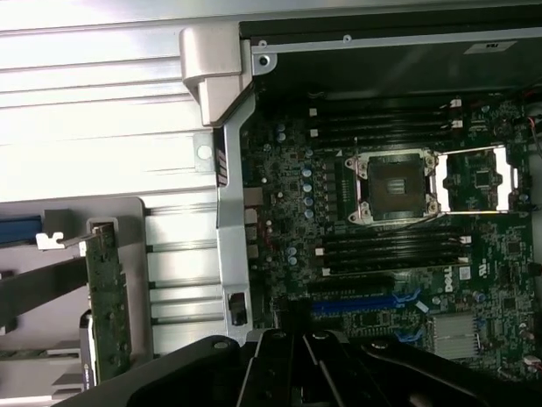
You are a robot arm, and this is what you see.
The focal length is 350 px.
1. Roughly how far is the motherboard at (342,257) from the surface at (144,285) in the actual scene? Use centimetres. Round it. Reply in plain English.
The straight-line distance between the motherboard at (342,257) and the surface at (144,285) is 21 centimeters.
2. how far apart the gpu at (106,300) and the open CPU socket at (397,185)
Use centimetres. Round it. Reply in plain English.
distance from the gpu at (106,300) to the open CPU socket at (397,185) is roughly 30 centimeters
3. how far is it the surface at (201,78) to the surface at (329,335)
Use centimetres. Round it. Reply in plain English.
The Euclidean distance from the surface at (201,78) to the surface at (329,335) measures 16 centimeters.
4. what is distance of the surface at (366,112) to the camera
Use centimetres. Round it. Reply in plain English.
The camera's distance to the surface at (366,112) comes out to 35 centimeters.
5. So how far is the surface at (329,103) from the surface at (307,107)? Use centimetres. Round it. Reply in plain English.
In the real scene, the surface at (329,103) and the surface at (307,107) are separated by 2 centimeters, point to point.
6. How far is the gpu at (106,300) from me, looking through this camera? Use centimetres. Round it. Reply in plain English.
The depth at the gpu at (106,300) is 30 centimeters.
7. depth from camera for the open CPU socket at (397,185)
Use centimetres. Round it. Reply in plain English.
The camera's distance to the open CPU socket at (397,185) comes out to 35 centimeters.
